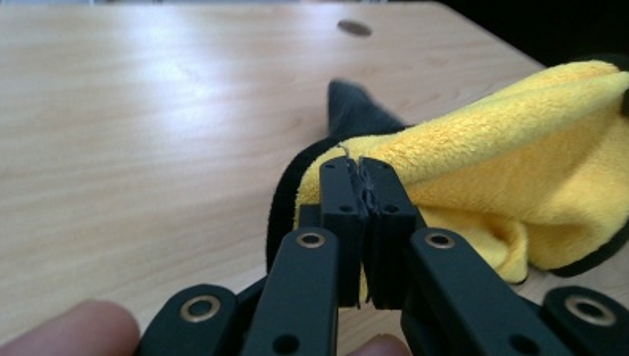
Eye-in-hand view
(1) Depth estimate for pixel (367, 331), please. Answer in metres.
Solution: 0.184 metres
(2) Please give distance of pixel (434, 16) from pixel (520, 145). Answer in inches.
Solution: 19.3 inches
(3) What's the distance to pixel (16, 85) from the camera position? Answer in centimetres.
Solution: 26.4 centimetres
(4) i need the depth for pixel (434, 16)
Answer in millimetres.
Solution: 568 millimetres
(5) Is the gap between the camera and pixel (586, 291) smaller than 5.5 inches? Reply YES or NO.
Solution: YES
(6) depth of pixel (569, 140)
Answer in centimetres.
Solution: 18.0 centimetres
